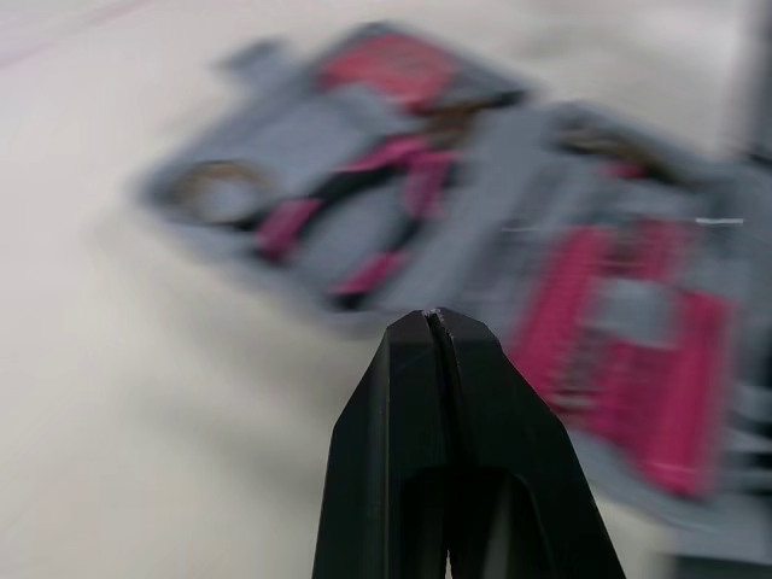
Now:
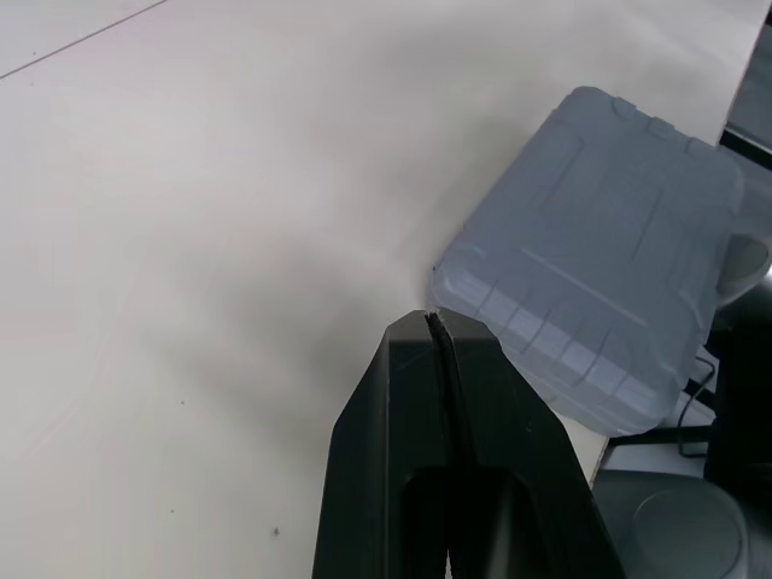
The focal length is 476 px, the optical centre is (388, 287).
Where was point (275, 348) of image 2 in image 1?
[287, 529]
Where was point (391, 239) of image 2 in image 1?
hidden
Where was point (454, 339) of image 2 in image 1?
on the gripper
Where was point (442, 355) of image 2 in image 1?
on the gripper
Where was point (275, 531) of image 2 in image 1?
out of view
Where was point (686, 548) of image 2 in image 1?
out of view
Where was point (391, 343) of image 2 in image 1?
on the gripper
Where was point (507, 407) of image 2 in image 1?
on the gripper
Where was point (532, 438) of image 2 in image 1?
on the gripper
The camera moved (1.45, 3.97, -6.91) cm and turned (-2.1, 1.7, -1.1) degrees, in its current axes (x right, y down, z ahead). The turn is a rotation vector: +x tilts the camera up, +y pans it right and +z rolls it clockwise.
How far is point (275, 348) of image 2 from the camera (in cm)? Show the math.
Match in image 1: (287, 529)
Lens distortion: small
With the camera's turn undone = (287, 529) rotated by (2.1, -1.7, 1.1) degrees = (270, 507)
Parallax in y = 507 − 348 = 159 px
Pixels from centre = 507 − 287 = 220 px
Depth = (focal length × move down − pixels from centre × move ahead) ÷ parallax = (476 × 3.97 − 220 × (-6.91)) ÷ 159 = (1889.72 − (-1520.2)) ÷ 159 = 3409.92 ÷ 159 = 21.4 cm
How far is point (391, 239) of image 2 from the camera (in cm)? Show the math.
Match in image 1: hidden, so can't triangulate
Depth ≈ 24.9 cm
